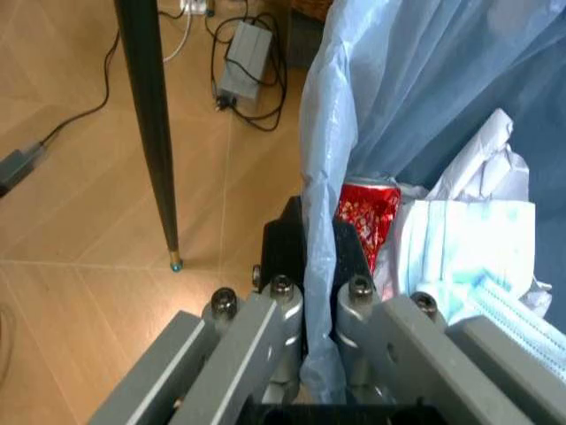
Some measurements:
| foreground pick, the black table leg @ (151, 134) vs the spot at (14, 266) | black table leg @ (151, 134) |
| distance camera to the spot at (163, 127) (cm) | 43.7 |
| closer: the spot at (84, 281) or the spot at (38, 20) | spot at (84, 281) |
